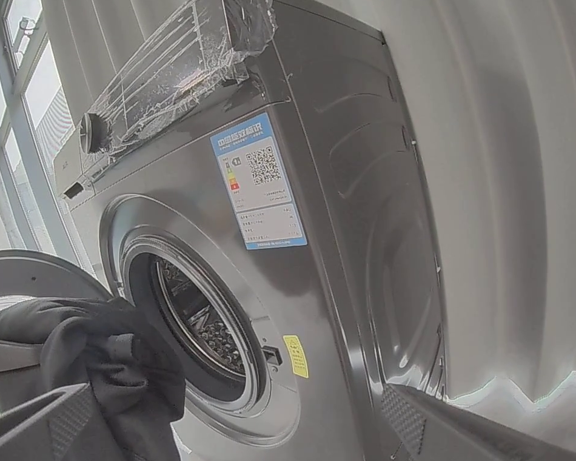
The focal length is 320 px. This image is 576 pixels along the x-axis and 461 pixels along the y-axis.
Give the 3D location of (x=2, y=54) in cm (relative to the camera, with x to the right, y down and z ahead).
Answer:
(-238.7, -155.3, 179.0)

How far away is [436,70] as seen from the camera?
0.517 m

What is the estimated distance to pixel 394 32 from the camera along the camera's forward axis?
498 millimetres

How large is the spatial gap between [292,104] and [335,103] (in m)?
0.079

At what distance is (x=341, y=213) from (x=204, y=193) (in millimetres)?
132

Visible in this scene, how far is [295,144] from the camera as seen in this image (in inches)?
9.62

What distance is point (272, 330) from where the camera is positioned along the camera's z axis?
0.332m

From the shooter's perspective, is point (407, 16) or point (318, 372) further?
point (407, 16)

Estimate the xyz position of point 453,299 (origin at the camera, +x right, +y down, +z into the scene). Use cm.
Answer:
(34.1, 14.0, 61.3)

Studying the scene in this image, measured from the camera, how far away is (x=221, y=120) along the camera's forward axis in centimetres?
25.5

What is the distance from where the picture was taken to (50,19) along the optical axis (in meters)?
0.948

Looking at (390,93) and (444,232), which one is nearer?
(390,93)

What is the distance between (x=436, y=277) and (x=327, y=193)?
40.7 centimetres

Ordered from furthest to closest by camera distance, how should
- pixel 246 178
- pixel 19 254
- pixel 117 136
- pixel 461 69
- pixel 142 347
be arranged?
1. pixel 461 69
2. pixel 19 254
3. pixel 117 136
4. pixel 246 178
5. pixel 142 347

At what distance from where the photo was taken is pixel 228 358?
583 millimetres

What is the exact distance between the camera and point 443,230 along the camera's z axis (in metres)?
0.581

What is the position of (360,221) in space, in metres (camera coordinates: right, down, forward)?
(0.073, -0.009, 0.317)

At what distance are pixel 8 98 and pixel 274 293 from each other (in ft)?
10.193

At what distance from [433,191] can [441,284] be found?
0.185 m

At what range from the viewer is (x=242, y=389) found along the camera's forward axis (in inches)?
19.69

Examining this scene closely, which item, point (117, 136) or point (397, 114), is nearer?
point (117, 136)

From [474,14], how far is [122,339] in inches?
26.78

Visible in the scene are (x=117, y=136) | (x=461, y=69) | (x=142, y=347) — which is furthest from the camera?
(x=461, y=69)
